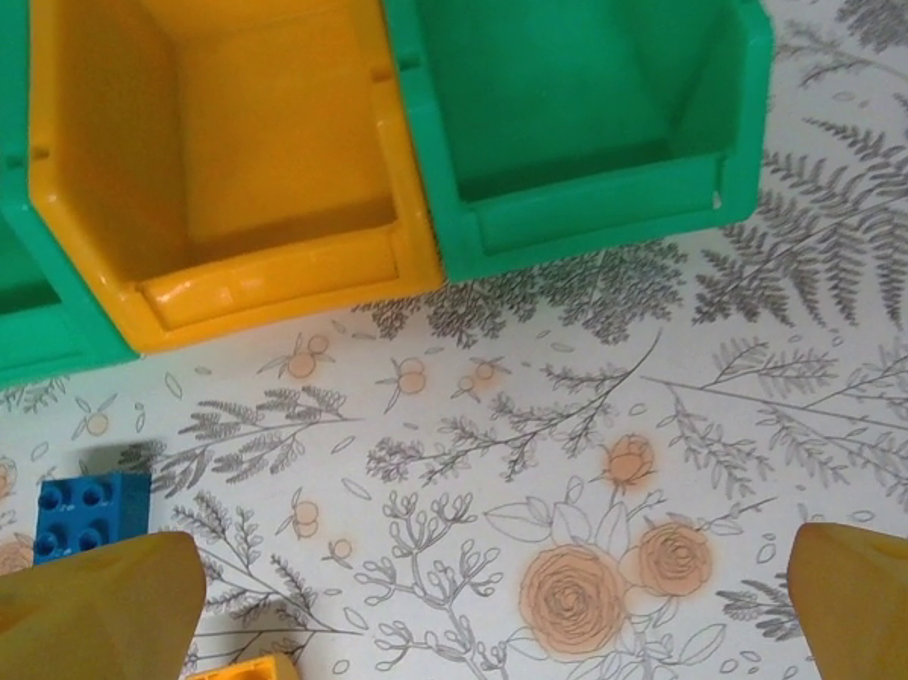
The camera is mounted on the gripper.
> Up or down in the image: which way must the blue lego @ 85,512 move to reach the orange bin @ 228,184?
Up.
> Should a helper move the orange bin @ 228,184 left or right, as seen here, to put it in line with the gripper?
Right.
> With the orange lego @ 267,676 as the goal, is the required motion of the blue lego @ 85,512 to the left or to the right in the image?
Right.
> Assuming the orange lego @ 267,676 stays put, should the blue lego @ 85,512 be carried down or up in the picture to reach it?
Down.
